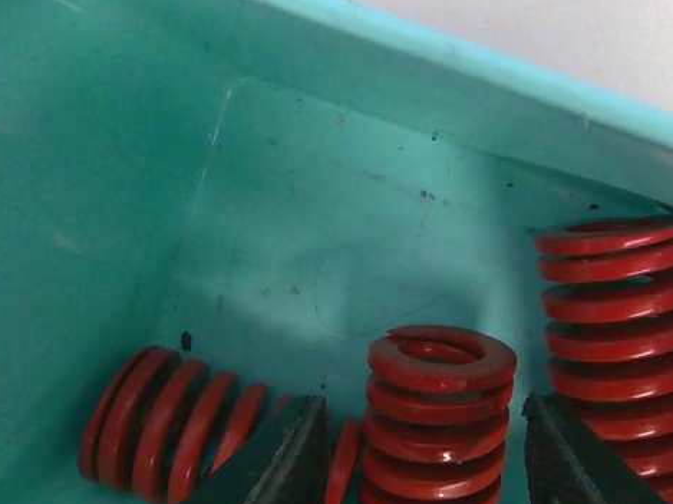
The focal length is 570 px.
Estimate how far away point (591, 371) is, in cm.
10.2
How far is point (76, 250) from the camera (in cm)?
10.2
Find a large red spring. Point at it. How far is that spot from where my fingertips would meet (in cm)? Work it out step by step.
Where the fingertips would meet: pixel (422, 433), depth ≈ 9.5 cm
Large red spring: pixel (441, 382), depth ≈ 10.0 cm
Ahead = object depth - fingertip depth = 10.0 - 9.5 = 0.5 cm
Right of the fingertips ≈ 0.3 cm
Down from the fingertips ≈ -0.7 cm
Total distance = √(ahead² + right² + down²) = √(0.5² + 0.3² + (-0.7)²) = 0.9 cm
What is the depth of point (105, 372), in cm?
12.1
